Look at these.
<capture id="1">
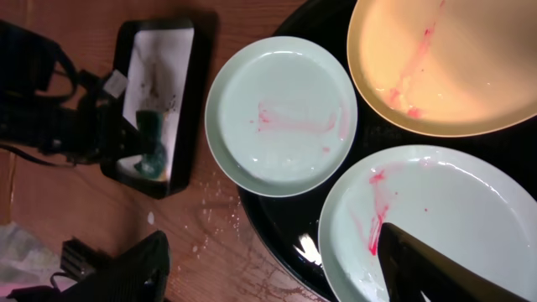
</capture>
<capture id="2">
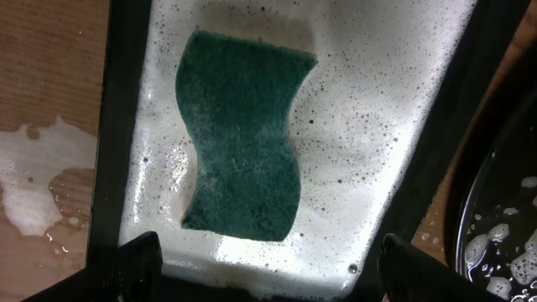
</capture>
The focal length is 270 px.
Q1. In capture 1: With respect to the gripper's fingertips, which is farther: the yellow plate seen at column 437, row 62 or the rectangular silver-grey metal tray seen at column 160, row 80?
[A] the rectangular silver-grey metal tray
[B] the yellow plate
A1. [A]

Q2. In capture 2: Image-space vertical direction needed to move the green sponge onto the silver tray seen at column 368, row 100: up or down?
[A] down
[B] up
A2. [B]

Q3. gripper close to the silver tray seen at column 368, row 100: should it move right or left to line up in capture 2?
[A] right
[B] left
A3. [A]

